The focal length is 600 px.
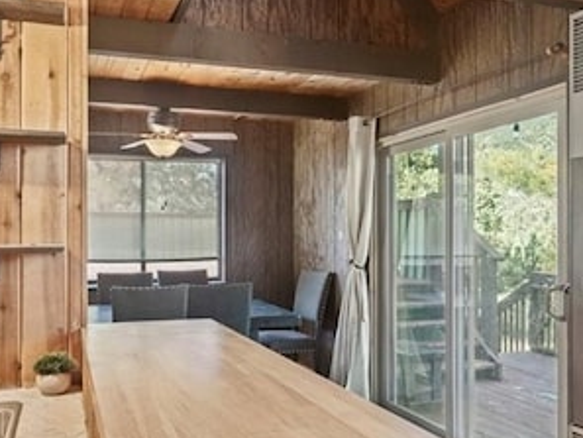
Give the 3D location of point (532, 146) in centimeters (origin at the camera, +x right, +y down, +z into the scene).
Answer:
(130, -39, 338)

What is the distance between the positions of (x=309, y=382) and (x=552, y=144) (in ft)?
7.85

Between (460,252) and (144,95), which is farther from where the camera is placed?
(144,95)

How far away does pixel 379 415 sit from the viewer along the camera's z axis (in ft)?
3.68

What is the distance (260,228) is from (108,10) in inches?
136

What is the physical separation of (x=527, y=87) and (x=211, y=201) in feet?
13.2

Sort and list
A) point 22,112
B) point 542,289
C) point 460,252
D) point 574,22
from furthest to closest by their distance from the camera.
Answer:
point 460,252 > point 542,289 > point 574,22 > point 22,112

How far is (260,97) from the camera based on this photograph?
528 centimetres

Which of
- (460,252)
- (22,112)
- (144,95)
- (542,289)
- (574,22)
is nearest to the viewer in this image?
(22,112)

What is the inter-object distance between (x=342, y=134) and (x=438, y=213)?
1.63m

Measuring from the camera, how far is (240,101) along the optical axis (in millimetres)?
5227

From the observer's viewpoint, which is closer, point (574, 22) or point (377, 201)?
point (574, 22)

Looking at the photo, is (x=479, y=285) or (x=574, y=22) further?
(x=479, y=285)

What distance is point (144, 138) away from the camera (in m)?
5.00

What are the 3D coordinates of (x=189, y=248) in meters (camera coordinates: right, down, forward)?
(-1.14, 0.33, 6.60)

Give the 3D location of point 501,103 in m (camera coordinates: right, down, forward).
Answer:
(1.18, -0.65, 3.51)

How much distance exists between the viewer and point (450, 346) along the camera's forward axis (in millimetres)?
4034

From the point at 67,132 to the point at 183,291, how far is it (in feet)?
8.63

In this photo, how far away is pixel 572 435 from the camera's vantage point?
2.61 m

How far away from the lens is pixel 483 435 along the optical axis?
380 centimetres

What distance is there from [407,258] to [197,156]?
2.79m

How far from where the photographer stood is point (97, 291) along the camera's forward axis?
226 inches

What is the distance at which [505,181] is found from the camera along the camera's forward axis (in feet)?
11.8
